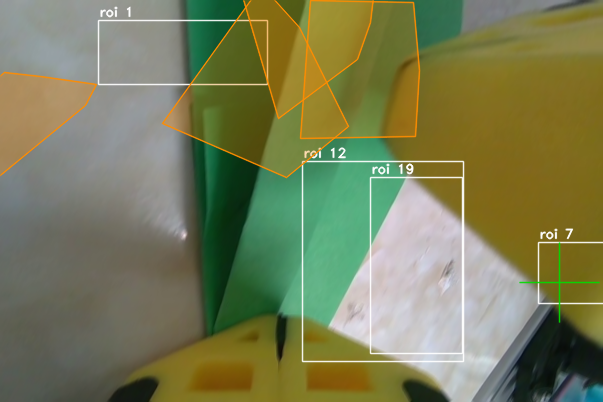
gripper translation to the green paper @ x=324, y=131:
0.01 m to the right; 0.05 m up; 0.00 m forward
